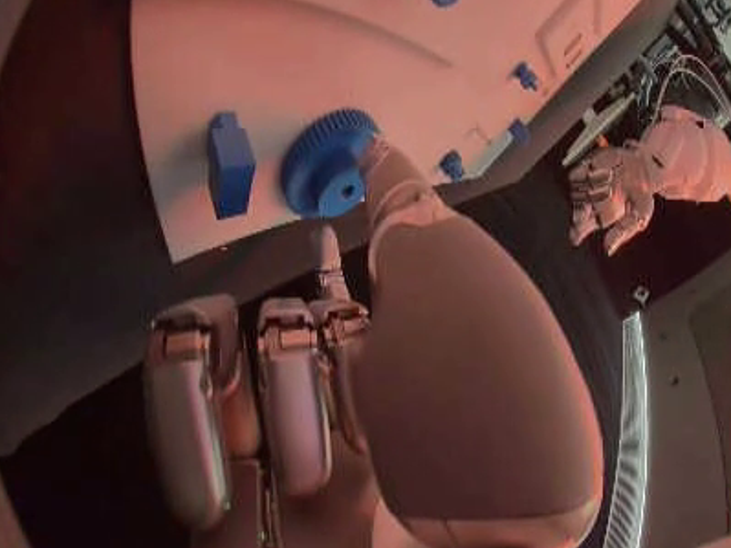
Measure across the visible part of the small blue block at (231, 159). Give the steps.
Physical size ≈ 3.4 cm
Opposite edges: (227, 112), (236, 217)
Apparent size = √((236 − 227)² + (217 − 112)²) = 105 px
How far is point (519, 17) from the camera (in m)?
0.116
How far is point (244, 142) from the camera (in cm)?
7.3
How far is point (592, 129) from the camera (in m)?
1.105
